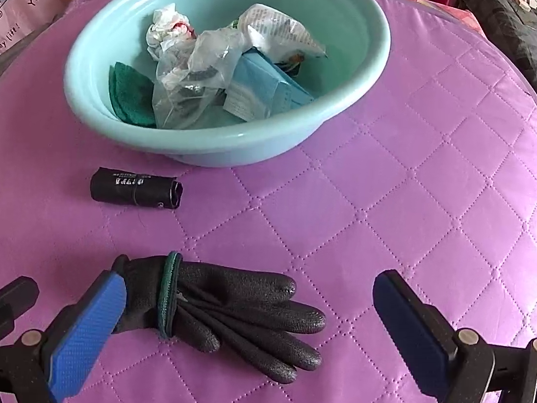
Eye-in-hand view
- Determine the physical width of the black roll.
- 2.6 cm
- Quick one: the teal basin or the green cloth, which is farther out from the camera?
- The green cloth
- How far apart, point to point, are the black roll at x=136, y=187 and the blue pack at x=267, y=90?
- 12.7 cm
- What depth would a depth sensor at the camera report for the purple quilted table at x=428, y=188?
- 22.3 cm
